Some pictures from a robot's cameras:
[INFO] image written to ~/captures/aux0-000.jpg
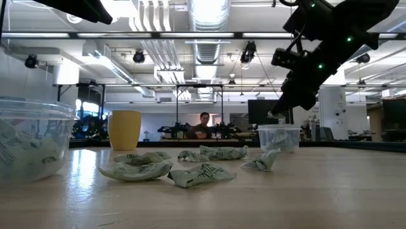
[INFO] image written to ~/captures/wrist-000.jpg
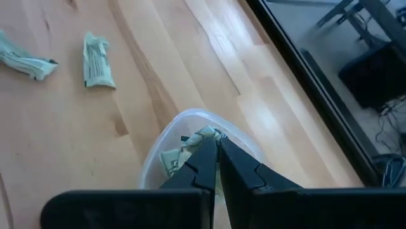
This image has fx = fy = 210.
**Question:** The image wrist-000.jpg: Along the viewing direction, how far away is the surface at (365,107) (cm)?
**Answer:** 212.3 cm.

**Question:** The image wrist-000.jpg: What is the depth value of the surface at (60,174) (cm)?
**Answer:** 14.7 cm.

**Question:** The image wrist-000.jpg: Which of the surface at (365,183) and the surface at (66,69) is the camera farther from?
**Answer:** The surface at (365,183).

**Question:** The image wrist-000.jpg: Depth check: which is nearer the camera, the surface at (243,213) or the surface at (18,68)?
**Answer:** The surface at (243,213).

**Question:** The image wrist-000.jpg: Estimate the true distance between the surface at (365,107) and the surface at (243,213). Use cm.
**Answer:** 266.1 cm.

